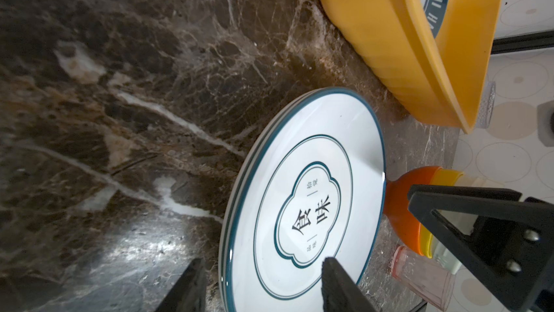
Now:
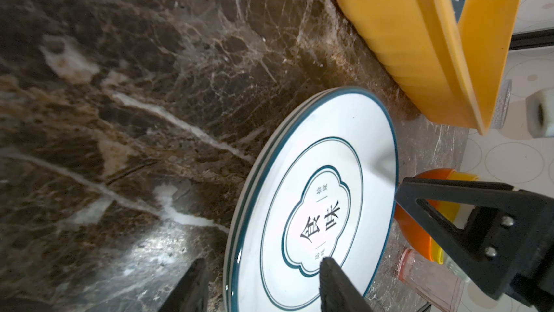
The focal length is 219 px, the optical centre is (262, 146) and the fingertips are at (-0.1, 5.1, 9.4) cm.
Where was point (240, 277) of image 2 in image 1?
[234, 266]
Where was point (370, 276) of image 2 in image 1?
[360, 270]
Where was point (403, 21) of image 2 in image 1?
[384, 28]
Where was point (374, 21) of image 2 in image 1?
[358, 27]
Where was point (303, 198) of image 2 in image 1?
[294, 192]
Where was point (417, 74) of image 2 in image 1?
[402, 76]
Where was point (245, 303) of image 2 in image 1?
[240, 289]
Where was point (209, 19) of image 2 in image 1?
[204, 26]
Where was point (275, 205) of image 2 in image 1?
[267, 198]
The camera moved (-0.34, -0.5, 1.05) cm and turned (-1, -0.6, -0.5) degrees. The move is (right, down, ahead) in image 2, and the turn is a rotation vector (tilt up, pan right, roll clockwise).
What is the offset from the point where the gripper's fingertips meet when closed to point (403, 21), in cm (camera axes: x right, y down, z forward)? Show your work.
In image 1: (384, 28)
Lens distortion: small
Corrected for the turn = (384, 28) rotated by (1, 0.6, 0.5) degrees = (389, 23)
Disparity in x = 389 - 403 = -14 px
Pixels from centre = 389 - 262 = 127 px
Depth = (focal length * move right - pixels from centre * move ahead) / disparity = (219 * (-0.34) - 127 * 1.05) / (-14) = (-74.46 - 133.35) / (-14) = -207.81 / (-14) = 14.8 cm
Right of the camera ~ 9.5 cm
Down from the camera ~ -7.9 cm
Offset = (right, down, depth) - fingertips = (9.5, -7.9, 14.8) - (-0.1, 5.1, 9.4) = (9.6, -13.0, 5.4) cm
If I closed now, would that point be between the fingertips? no
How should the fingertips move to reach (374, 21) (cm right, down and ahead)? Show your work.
In image 1: (358, 27)
Lens distortion: small
Corrected for the turn = (358, 27) rotated by (1, 0.6, 0.5) degrees = (363, 22)
Disparity in x = 363 - 374 = -11 px
Pixels from centre = 363 - 262 = 101 px
Depth = (focal length * move right - pixels from centre * move ahead) / disparity = (219 * (-0.34) - 101 * 1.05) / (-11) = (-74.46 - 106.05) / (-11) = -180.51 / (-11) = 16.4 cm
Right of the camera ~ 8.4 cm
Down from the camera ~ -8.8 cm
Offset = (right, down, depth) - fingertips = (8.4, -8.8, 16.4) - (-0.1, 5.1, 9.4) = (8.5, -13.9, 7.0) cm
If I closed now, would that point be between the fingertips? no
